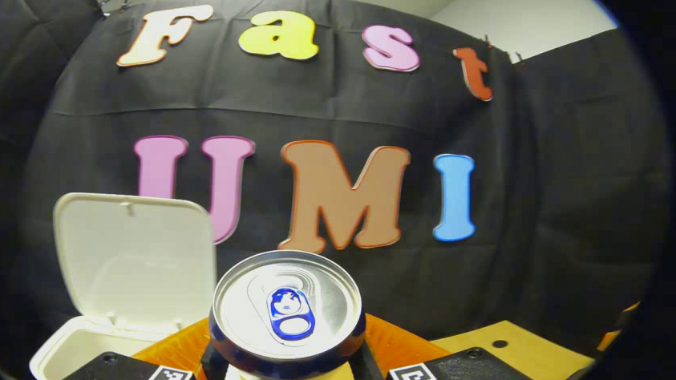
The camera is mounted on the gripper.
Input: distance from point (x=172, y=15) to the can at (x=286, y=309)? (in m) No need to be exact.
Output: 0.99 meters
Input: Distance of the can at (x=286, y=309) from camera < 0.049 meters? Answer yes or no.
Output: No
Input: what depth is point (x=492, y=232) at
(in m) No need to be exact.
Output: 0.68 meters
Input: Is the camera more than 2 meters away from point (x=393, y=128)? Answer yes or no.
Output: No
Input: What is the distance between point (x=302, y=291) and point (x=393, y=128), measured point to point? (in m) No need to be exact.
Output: 0.61 meters
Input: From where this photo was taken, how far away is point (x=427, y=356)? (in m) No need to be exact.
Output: 0.07 meters
